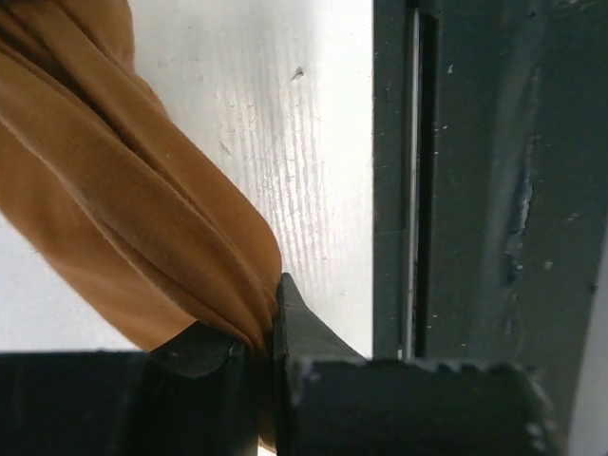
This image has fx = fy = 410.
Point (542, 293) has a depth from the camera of 27.6 cm.
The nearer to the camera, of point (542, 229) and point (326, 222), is point (326, 222).
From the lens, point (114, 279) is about 14.8 cm away.
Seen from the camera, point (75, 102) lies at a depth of 11.3 cm.
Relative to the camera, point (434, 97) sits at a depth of 21.7 cm.
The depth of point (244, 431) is 8.1 cm.
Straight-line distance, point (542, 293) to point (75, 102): 28.6 cm.
